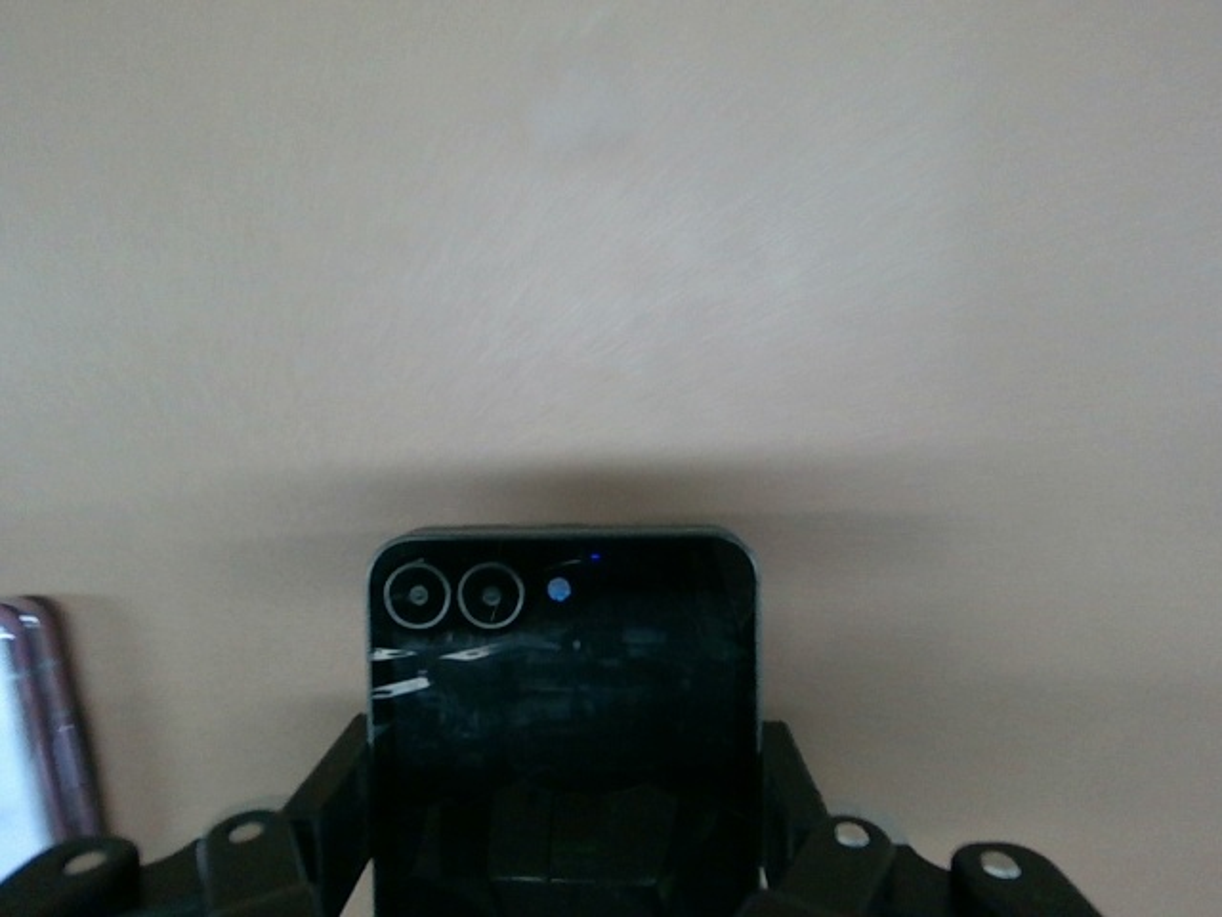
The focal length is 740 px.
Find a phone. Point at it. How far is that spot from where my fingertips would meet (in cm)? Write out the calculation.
Where the fingertips would meet: at (570, 746), depth ≈ 16.4 cm
Phone: at (566, 673), depth ≈ 13.2 cm
Ahead = object depth − fingertip depth = 13.2 − 16.4 = -3.2 cm
Right of the fingertips ≈ 0.1 cm
Down from the fingertips ≈ -2.5 cm
Straight-line distance = √(ahead² + right² + down²) = √((-3.2)² + 0.1² + (-2.5)²) = 4.1 cm
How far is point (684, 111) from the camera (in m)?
0.173
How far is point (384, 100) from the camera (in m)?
0.174
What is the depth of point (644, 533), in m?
0.133
